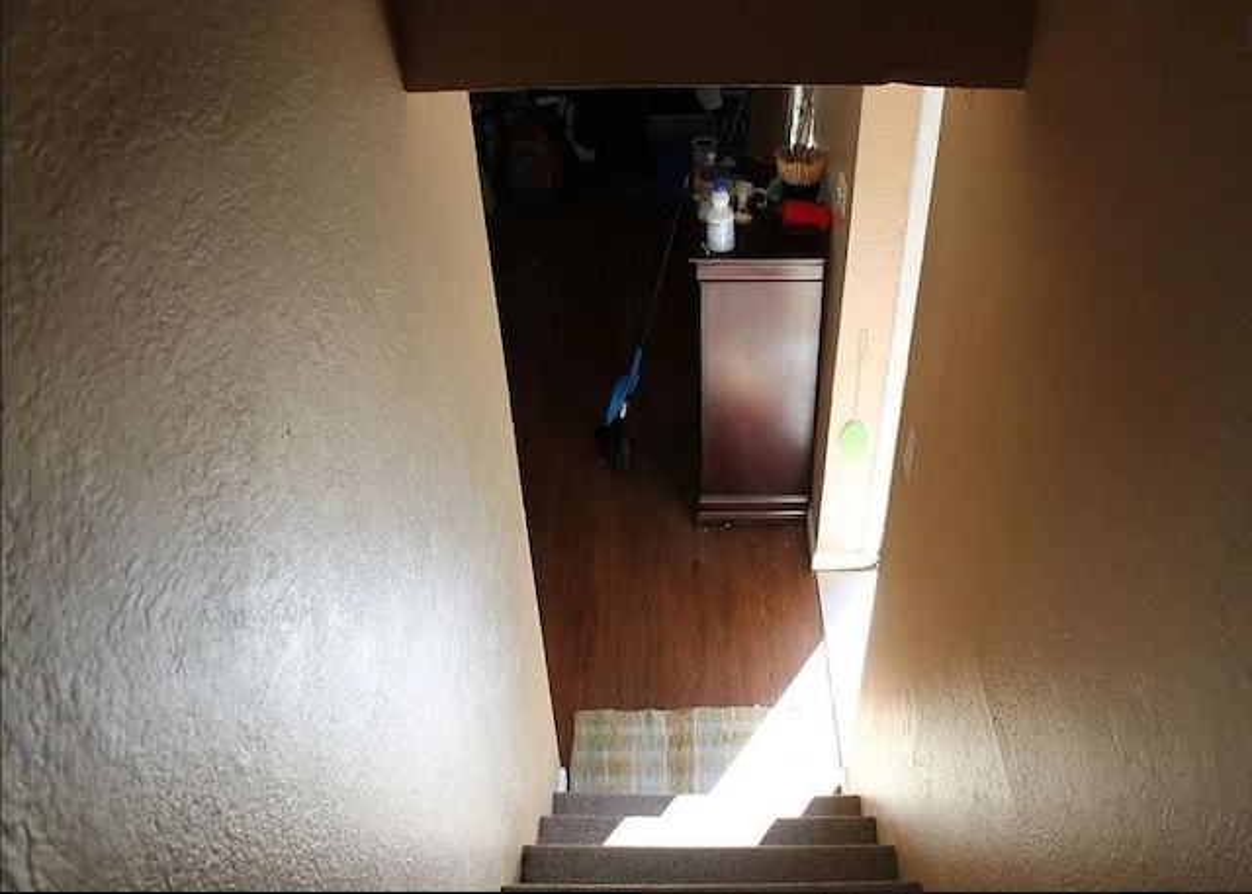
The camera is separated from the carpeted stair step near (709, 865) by 4.50 metres.
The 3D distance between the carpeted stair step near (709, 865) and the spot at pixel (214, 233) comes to 2.29 metres.
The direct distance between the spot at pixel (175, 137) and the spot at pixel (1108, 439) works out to 1.74 metres.
